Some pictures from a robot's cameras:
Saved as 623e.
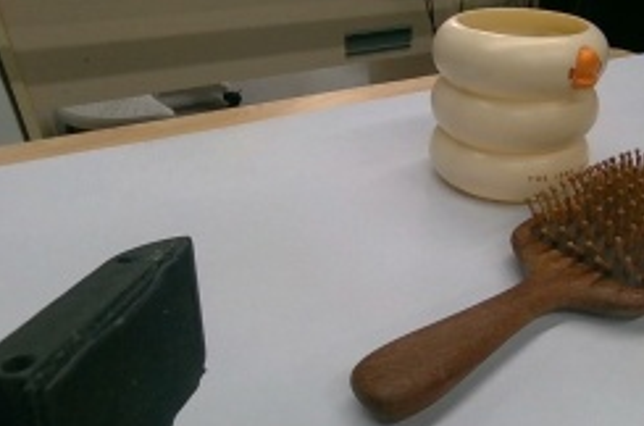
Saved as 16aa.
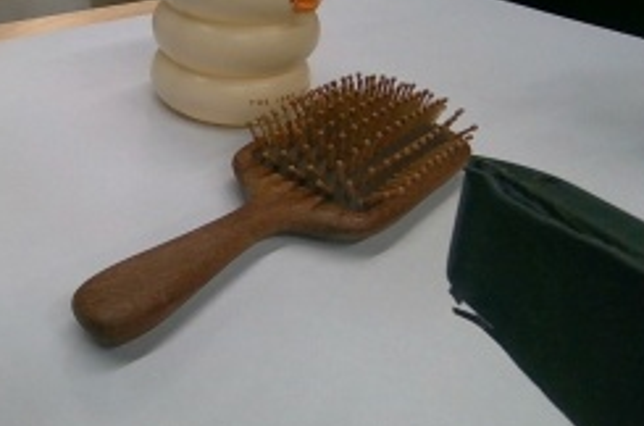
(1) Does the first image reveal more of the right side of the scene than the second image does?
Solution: no
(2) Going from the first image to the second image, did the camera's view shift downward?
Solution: yes
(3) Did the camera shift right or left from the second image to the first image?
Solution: left
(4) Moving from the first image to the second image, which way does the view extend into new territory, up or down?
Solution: down
